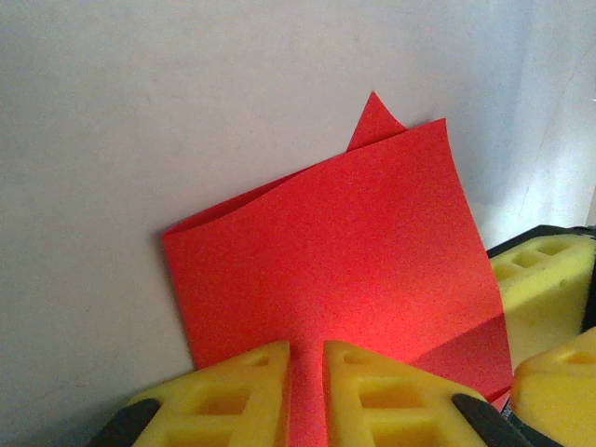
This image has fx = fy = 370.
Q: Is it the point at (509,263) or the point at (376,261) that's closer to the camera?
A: The point at (376,261).
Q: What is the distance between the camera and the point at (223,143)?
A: About 67 millimeters.
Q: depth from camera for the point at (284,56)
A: About 72 millimeters.
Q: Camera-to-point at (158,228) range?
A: About 62 millimeters.
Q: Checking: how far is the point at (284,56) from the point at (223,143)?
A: About 22 millimeters.
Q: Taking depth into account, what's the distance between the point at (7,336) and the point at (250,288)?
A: About 42 millimeters.
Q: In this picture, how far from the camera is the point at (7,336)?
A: About 50 millimeters.
